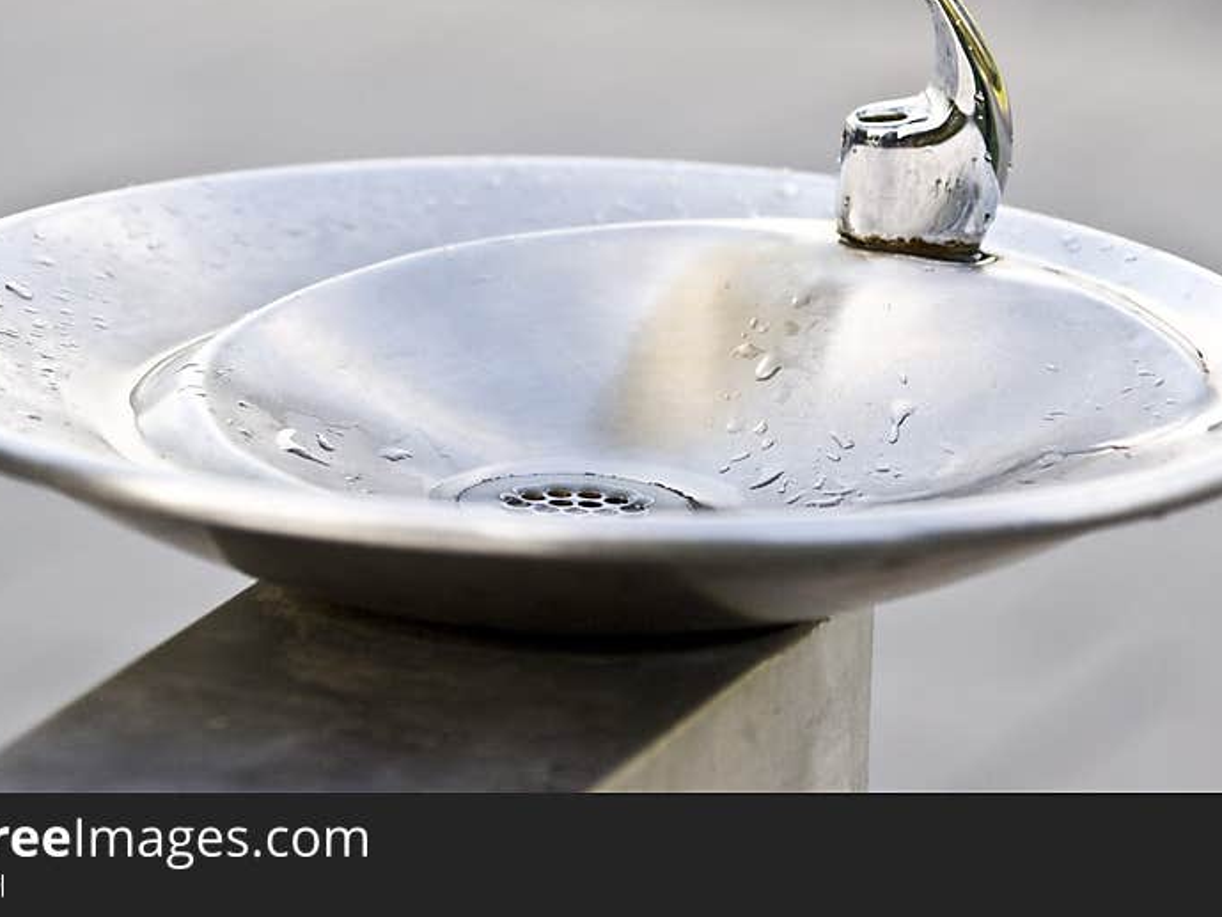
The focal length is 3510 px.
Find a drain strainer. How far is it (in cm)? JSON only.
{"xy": [573, 495], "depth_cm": 83.0}
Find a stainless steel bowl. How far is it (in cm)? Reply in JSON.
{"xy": [577, 382], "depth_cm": 87.9}
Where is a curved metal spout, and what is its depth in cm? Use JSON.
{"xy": [928, 135], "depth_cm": 89.9}
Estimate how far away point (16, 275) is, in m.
0.839
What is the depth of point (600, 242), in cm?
90.9
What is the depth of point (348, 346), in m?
0.861
